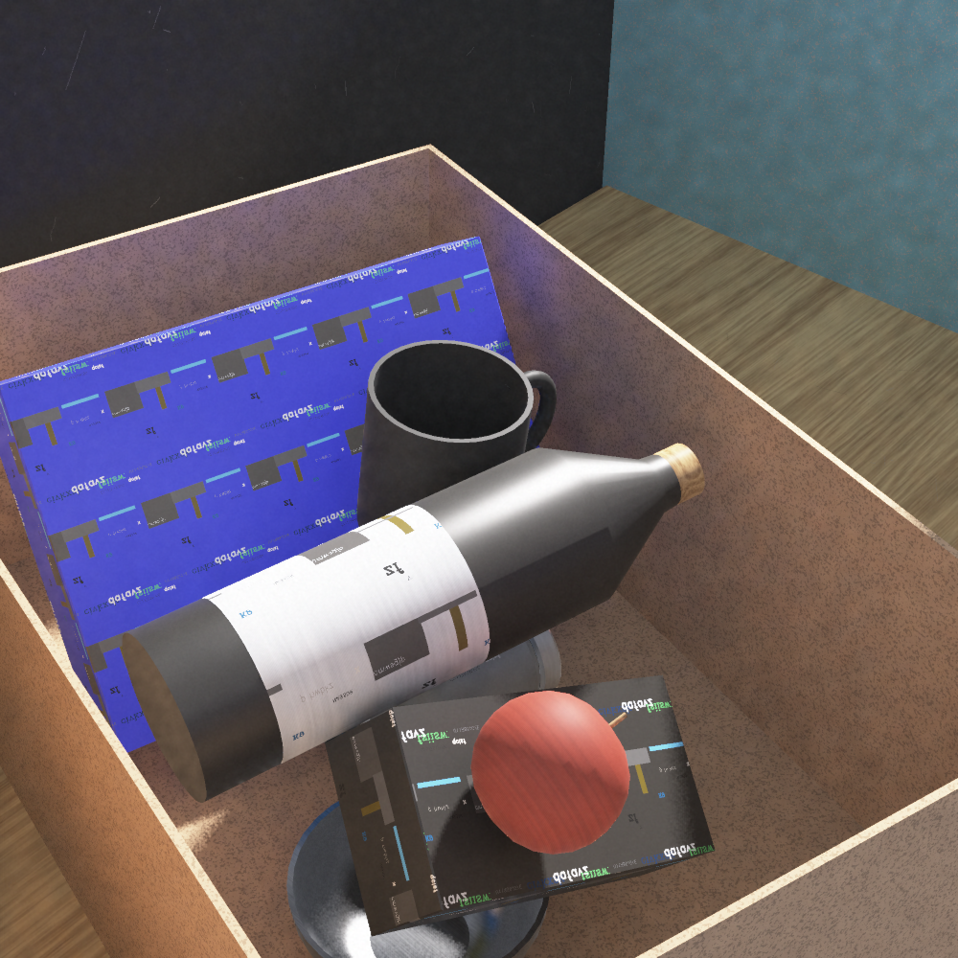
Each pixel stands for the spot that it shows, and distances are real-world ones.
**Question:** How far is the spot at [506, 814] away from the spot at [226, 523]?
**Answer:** 29.5 cm.

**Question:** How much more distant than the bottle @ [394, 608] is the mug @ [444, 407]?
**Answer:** 18.4 cm.

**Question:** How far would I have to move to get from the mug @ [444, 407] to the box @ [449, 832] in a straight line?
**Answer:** 29.6 cm.

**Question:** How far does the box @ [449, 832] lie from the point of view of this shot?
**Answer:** 79.9 cm.

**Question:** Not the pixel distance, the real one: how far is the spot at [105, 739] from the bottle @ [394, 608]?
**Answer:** 15.2 cm.

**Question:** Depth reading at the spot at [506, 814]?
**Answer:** 77.6 cm.

